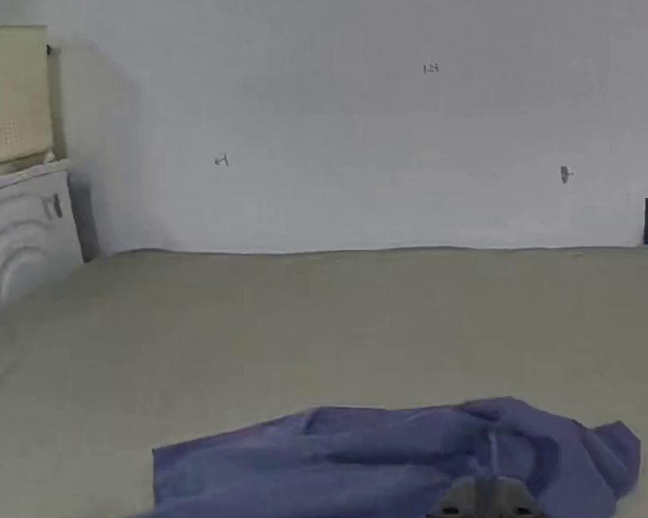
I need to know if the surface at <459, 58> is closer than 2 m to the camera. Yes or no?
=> yes
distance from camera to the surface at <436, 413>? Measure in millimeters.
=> 409
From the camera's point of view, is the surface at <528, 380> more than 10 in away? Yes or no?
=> yes
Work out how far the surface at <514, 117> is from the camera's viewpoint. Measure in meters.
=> 1.060
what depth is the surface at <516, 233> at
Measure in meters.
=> 1.134
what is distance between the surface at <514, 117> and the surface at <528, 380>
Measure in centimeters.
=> 77.0
